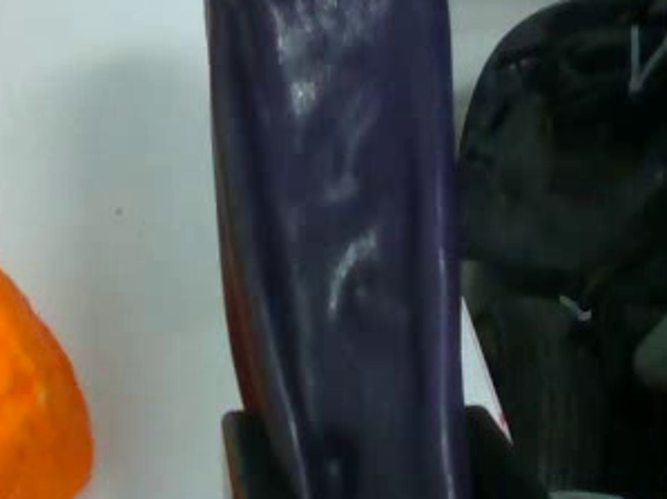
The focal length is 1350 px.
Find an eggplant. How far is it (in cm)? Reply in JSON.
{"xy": [337, 219], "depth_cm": 17.2}
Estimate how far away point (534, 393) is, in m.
0.69
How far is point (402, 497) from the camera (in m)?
0.17
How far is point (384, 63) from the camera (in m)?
0.17
